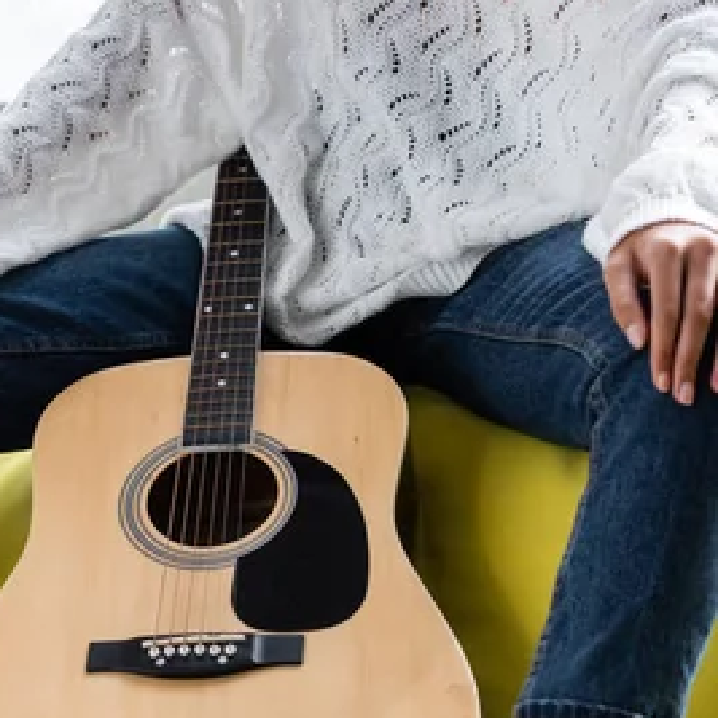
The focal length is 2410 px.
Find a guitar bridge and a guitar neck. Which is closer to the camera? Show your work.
Guitar bridge: at (194, 654), depth ≈ 174.3 cm
Guitar neck: at (229, 310), depth ≈ 204.1 cm
Comparison: 174.3 < 204.1
Answer: guitar bridge
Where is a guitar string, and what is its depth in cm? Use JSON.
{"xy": [211, 423], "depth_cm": 192.4}
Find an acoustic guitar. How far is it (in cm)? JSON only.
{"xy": [208, 673], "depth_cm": 173.4}
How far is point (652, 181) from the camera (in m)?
1.704
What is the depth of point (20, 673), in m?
1.793
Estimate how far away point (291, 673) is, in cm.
172.6
